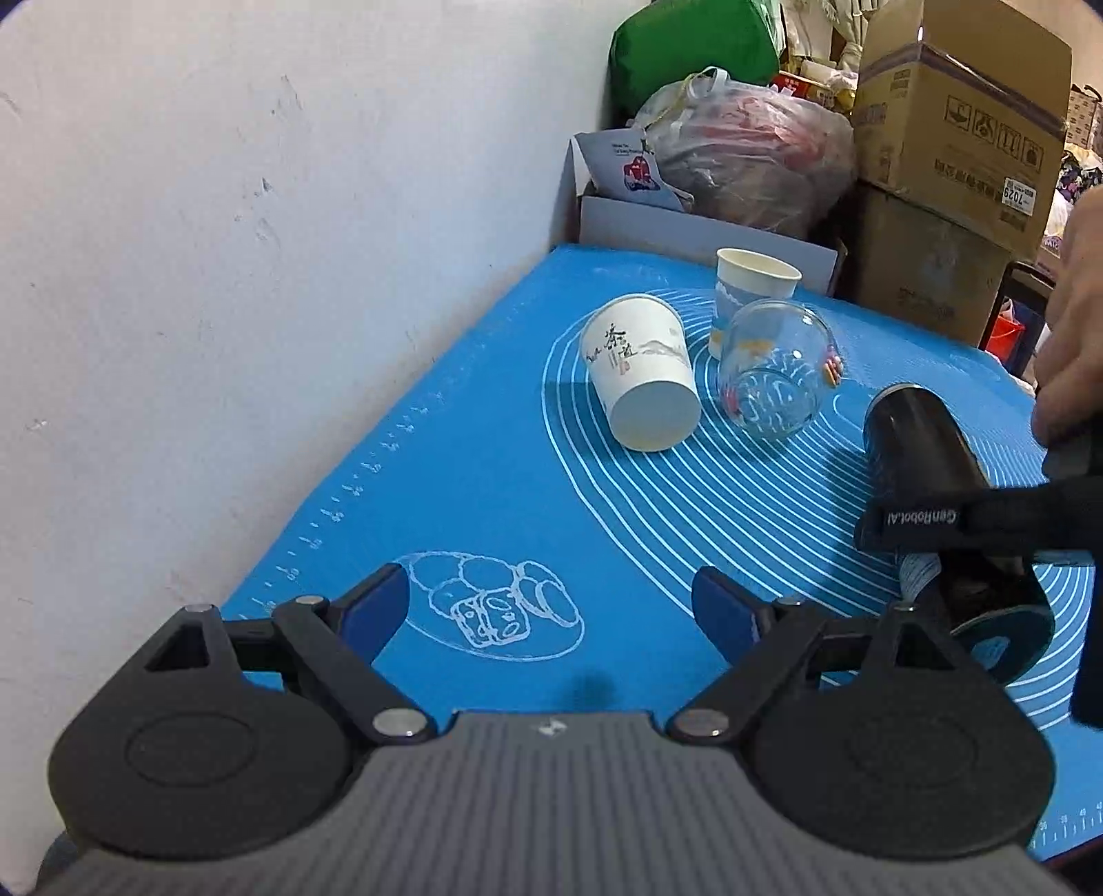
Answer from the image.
For the white paper cup near [640, 371] to reach the location of the black cup near [917, 469], what distances along the camera's left/right, up/down and forward/back are needed? Use millimetres.
=> 135 to the right; 51 down; 58 back
For the black cup near [917, 469] to reach the small upright paper cup near [754, 276], which depth direction relative to the camera is needed: farther or closer?
=> farther
Down or up in the picture: which way must the black cup near [917, 469] go to end up at the small upright paper cup near [754, 276]?
=> up
Is a gripper opening of 120 millimetres wide enough to fit around the white paper cup near [640, 371]? True or false?
=> true
Would the small upright paper cup near [754, 276] need to be nudged right or left to be horizontally centred in the image?
=> left
